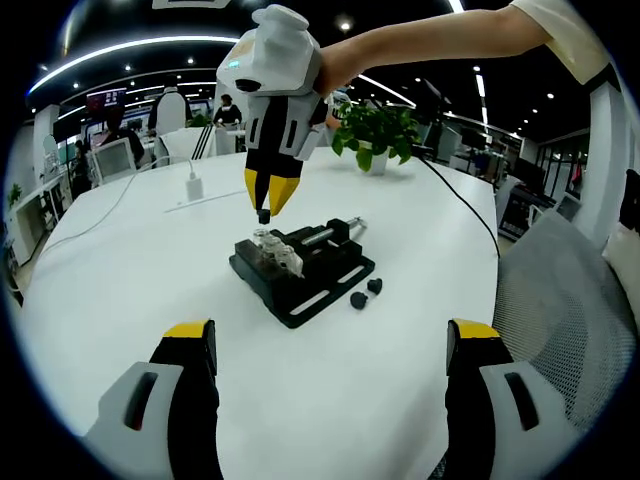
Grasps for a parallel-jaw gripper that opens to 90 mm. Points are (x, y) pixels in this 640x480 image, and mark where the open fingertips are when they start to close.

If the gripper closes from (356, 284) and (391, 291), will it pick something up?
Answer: Yes

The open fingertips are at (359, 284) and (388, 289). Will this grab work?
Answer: Yes

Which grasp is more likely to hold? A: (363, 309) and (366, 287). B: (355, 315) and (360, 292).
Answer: B

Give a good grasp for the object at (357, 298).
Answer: [[342, 295], [374, 309]]

